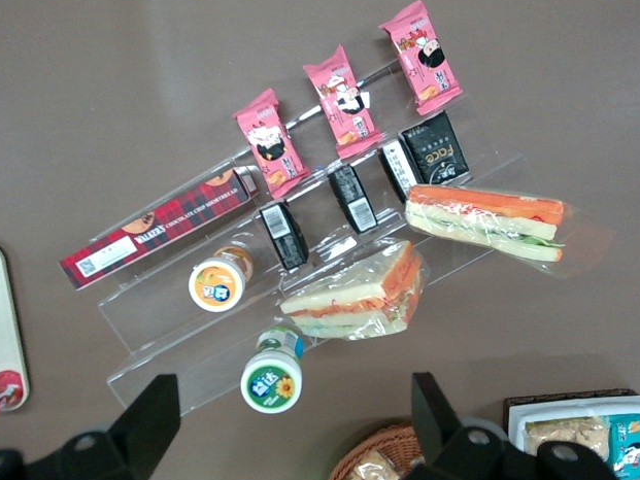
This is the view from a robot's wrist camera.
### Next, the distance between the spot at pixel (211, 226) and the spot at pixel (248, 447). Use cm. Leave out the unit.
36.2

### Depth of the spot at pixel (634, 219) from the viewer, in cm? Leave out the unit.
56.1

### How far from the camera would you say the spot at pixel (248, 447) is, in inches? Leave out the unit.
24.8

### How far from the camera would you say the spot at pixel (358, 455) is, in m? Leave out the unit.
0.582

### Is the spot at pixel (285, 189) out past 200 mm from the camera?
Yes.

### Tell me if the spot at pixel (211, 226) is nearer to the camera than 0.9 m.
Yes.

